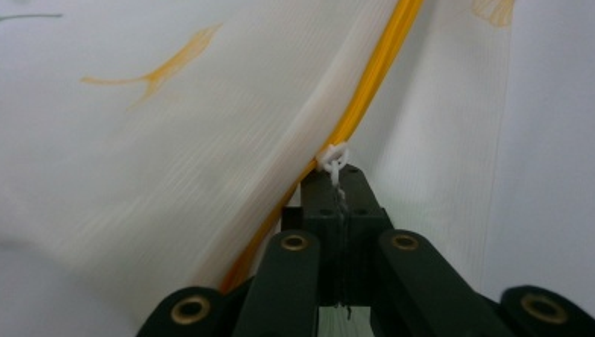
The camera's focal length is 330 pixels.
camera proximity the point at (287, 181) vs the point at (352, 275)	the point at (352, 275)
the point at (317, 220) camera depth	79 mm
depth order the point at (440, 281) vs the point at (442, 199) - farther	the point at (442, 199)
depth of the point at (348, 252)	80 mm
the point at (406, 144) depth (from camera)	160 mm
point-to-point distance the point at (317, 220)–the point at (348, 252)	11 mm
